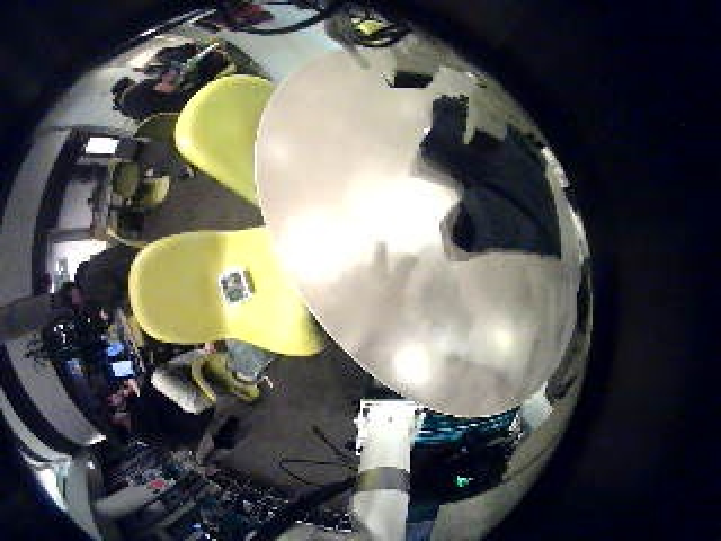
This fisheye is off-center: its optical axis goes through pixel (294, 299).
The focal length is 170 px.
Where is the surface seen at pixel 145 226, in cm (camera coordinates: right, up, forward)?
(-252.1, 125.6, 212.3)

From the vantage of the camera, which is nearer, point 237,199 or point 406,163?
point 406,163

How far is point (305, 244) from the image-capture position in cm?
23.9

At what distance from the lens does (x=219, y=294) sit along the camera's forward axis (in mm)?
760

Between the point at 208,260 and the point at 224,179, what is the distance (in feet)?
1.295

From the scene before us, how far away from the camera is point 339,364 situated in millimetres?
1081

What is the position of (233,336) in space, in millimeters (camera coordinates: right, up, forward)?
(-289, -178, 773)

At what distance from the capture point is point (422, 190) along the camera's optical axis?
15.8cm

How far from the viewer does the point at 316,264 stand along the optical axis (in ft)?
0.778

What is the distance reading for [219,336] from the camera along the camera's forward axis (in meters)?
0.729

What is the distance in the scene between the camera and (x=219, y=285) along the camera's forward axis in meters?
0.752

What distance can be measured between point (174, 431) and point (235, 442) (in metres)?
0.453

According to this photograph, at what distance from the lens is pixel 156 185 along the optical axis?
1.572m

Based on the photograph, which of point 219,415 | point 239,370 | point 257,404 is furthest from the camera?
point 257,404

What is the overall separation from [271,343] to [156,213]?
274.7cm

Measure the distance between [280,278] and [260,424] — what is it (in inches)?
65.32

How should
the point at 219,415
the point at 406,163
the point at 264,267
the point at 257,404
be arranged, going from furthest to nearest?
the point at 257,404 > the point at 219,415 > the point at 264,267 > the point at 406,163

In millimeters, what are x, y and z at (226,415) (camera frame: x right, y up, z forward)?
(-451, -783, 950)

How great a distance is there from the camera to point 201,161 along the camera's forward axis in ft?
0.990

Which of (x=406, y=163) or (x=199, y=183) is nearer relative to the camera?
(x=406, y=163)

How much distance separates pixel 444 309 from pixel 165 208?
9.272 feet

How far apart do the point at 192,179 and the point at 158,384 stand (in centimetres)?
207.6
